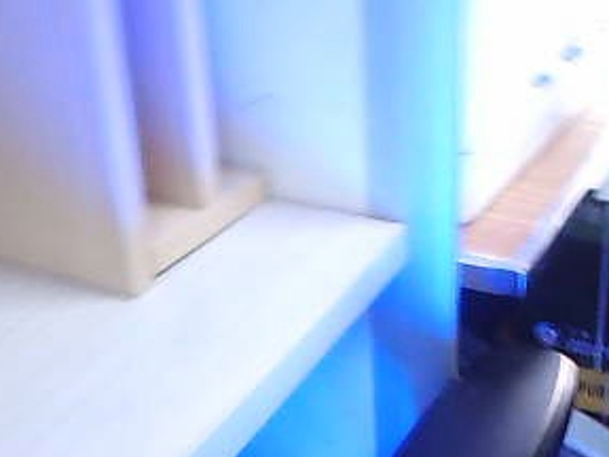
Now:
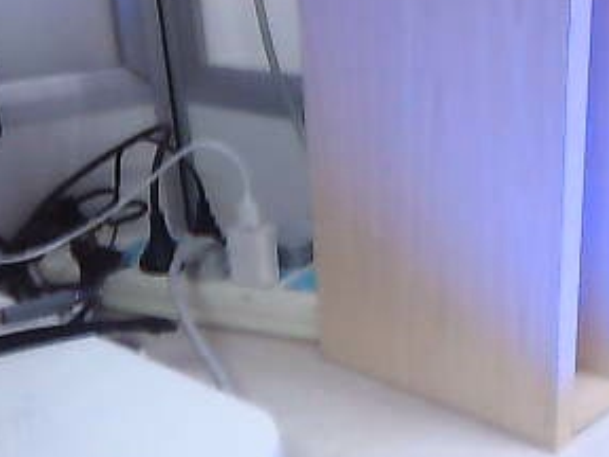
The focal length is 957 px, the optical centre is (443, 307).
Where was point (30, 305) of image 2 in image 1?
out of view
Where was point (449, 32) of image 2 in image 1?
out of view
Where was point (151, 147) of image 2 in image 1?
out of view
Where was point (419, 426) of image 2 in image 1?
out of view
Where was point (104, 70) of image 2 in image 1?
out of view
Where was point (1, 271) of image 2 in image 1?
out of view
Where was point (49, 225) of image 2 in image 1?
out of view
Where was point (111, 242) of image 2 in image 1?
out of view
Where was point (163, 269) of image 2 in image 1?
out of view
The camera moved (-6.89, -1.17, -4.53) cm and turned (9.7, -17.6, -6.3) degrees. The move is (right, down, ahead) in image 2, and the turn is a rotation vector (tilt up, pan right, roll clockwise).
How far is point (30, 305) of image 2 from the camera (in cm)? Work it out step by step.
Match in image 1: out of view, so can't triangulate
Depth by eye: about 59.2 cm
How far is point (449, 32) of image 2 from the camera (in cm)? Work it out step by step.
Match in image 1: out of view, so can't triangulate
Depth by eye: about 51.1 cm
